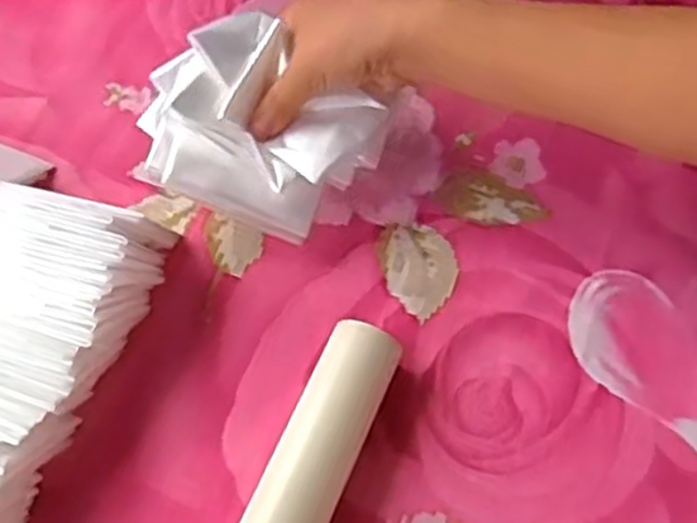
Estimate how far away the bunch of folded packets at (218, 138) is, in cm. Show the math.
Opposite edges: (151, 74), (318, 209)
Real size ≈ 12.1 cm
Size in pixels = sqrt((318 - 151)^2 + (209 - 74)^2) = 215 px
Focal length ≈ 830 px
Distance from the camera = focal length * real size / size in pixels = 830 * 12.1 / 215 = 46.7 cm
